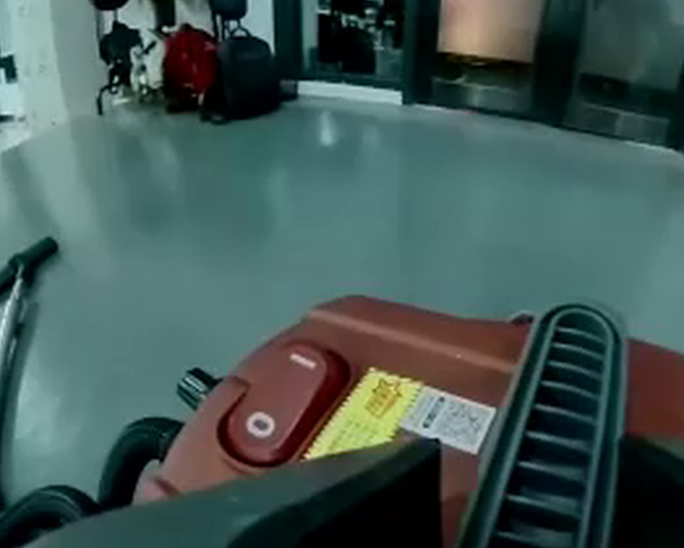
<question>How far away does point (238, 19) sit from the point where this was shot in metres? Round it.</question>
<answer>It's about 2.0 m away.</answer>
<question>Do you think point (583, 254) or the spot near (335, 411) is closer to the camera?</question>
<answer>The nearer one is the spot near (335, 411).</answer>
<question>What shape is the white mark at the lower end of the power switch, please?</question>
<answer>A ring, or hollow circle.</answer>
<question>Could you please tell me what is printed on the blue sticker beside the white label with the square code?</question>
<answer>The sticker beside the white label is actually yellow, with an orange-red design and some small print on it.</answer>
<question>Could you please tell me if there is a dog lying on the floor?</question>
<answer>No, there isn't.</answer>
